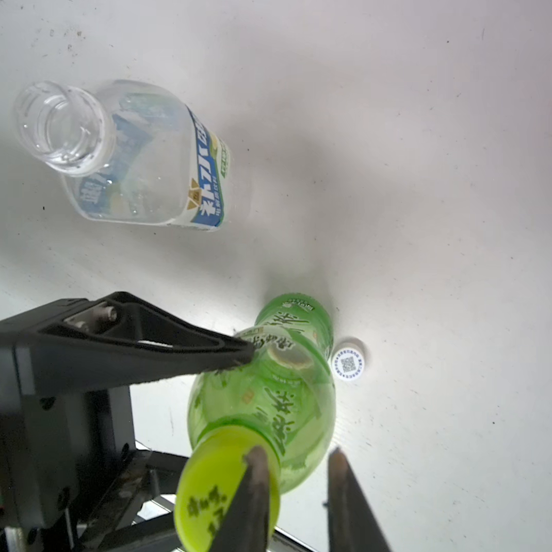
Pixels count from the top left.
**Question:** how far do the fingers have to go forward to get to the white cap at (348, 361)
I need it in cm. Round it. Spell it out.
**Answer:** Eighteen centimetres.

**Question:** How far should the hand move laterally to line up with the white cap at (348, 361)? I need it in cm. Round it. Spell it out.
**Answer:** Right: five centimetres.

